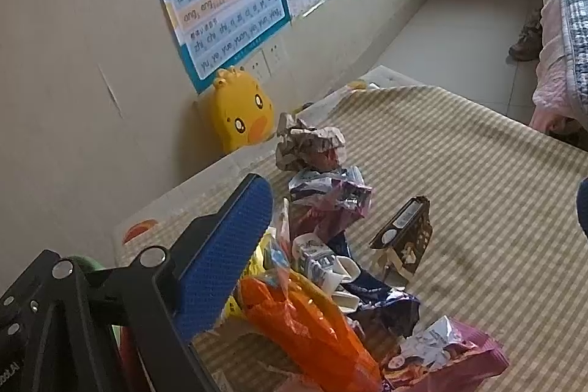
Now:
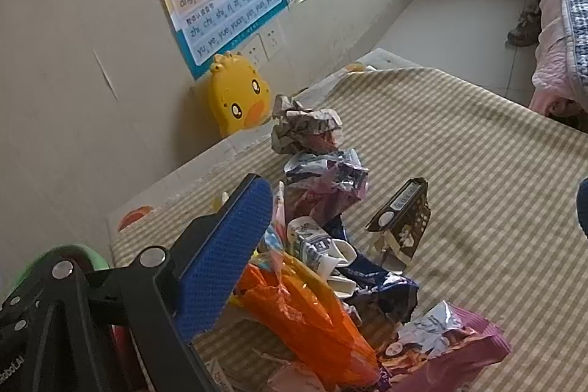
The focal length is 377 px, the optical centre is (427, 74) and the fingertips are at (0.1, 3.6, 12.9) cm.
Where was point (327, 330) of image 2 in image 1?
[332, 344]
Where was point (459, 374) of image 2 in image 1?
[459, 386]
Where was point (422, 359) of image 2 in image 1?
[423, 372]
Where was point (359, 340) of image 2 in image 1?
[362, 353]
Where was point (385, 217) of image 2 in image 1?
[388, 235]
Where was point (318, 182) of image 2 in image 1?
[322, 200]
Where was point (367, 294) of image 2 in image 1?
[370, 309]
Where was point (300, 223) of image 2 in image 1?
[304, 240]
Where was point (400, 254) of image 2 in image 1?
[402, 270]
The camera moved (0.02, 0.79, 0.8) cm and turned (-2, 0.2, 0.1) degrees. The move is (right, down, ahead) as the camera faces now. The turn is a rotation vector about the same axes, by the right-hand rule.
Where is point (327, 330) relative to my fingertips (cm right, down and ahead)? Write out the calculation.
Match in image 1: (332, 344)
Lens distortion: too large to triangulate
Depth ≈ 17.7 cm
Right of the camera ≈ -5.8 cm
Down from the camera ≈ 15.0 cm
Offset = (right, down, depth) - fingertips = (-5.8, 15.0, 17.7) - (0.1, 3.6, 12.9) = (-5.9, 11.4, 4.8) cm
Would closing now pinch that exact spot? no
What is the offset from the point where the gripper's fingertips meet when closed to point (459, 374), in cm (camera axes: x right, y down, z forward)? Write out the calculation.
Match in image 1: (459, 386)
Lens distortion: too large to triangulate
Depth ≈ 19.8 cm
Right of the camera ≈ 2.2 cm
Down from the camera ≈ 20.8 cm
Offset = (right, down, depth) - fingertips = (2.2, 20.8, 19.8) - (0.1, 3.6, 12.9) = (2.1, 17.2, 6.9) cm
Would closing now pinch that exact spot? no
